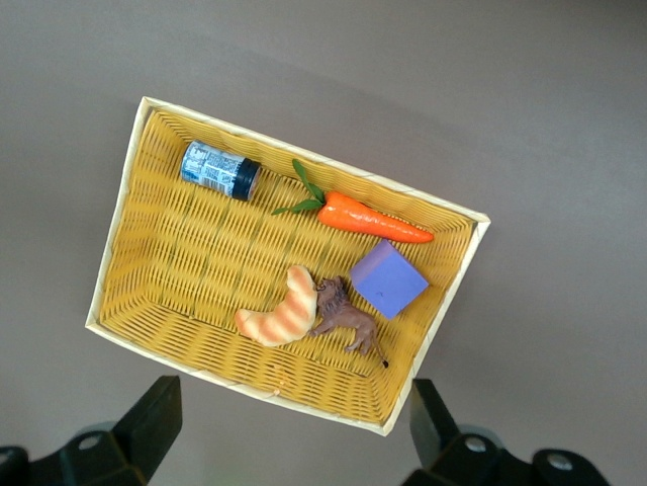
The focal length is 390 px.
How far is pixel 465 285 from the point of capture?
1.652 feet

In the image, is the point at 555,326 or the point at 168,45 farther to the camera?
the point at 555,326

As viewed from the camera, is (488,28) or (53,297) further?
(53,297)

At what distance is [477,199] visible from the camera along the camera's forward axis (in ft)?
1.578

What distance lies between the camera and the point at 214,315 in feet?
1.690

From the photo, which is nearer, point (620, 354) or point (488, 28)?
point (488, 28)

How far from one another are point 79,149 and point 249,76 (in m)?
0.229

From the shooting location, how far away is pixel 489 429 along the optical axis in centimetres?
54.5

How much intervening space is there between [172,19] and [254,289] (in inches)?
13.05

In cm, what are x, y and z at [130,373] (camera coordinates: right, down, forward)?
(-27.1, 17.8, 53.9)

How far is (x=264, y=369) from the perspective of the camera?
1.618 feet

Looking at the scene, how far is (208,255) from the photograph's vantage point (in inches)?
19.59

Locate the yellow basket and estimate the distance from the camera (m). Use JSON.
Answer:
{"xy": [112, 253], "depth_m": 0.440}

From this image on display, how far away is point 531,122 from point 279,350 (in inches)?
16.65

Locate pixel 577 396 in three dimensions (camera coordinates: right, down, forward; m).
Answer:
(0.346, 0.209, 0.533)

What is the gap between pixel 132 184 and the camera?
1.395 feet

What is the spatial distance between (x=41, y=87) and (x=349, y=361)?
509mm

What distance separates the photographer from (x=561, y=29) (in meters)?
0.441
